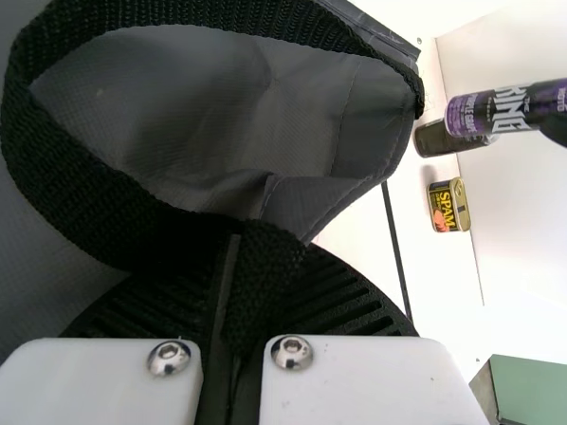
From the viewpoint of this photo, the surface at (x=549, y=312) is 0.723 m away.
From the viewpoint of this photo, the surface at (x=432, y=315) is 0.653 m away.
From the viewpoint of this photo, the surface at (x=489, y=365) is 2.427 m away.
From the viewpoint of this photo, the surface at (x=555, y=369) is 2.185 m away.
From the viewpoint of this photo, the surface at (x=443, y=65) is 0.799 m away.
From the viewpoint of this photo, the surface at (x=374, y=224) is 0.565 m away.
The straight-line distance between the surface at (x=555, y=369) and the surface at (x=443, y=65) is 2.242 m.
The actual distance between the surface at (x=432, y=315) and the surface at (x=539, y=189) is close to 0.323 m.
